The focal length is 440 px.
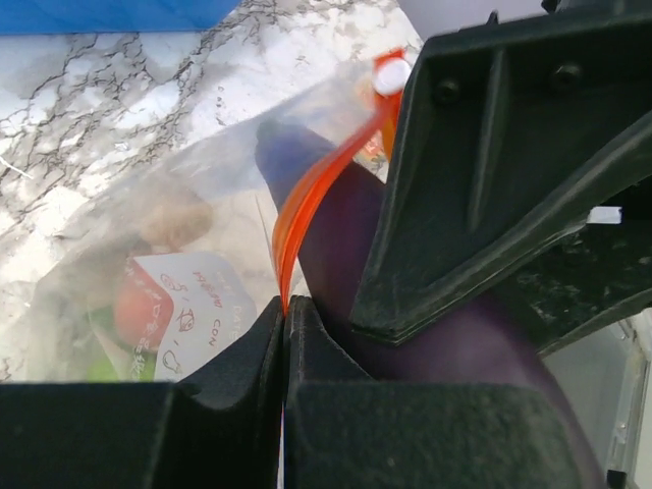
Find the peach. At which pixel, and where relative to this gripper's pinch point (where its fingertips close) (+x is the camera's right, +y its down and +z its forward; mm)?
(141,313), offset (-126, 31, 175)

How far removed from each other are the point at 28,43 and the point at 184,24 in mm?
132

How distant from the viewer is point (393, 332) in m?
0.10

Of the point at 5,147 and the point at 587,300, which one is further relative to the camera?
the point at 5,147

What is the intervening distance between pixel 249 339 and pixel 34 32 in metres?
0.36

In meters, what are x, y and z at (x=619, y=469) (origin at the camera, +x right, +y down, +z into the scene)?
(0.483, 0.370, 0.731)

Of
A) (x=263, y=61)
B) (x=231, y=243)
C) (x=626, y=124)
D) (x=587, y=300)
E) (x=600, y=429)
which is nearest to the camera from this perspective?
(x=626, y=124)

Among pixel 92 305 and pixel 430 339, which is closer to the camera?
pixel 430 339

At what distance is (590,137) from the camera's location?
0.343ft

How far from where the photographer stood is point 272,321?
0.377ft

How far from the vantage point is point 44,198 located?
0.31 meters

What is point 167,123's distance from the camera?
1.269 ft

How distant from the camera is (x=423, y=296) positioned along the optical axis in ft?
0.34

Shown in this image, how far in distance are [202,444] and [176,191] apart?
0.35 metres

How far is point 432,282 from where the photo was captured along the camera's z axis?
0.10m

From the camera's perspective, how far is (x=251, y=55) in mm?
462

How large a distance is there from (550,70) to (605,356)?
0.85 meters

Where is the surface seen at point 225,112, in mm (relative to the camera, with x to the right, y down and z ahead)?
(-98, -128, 427)
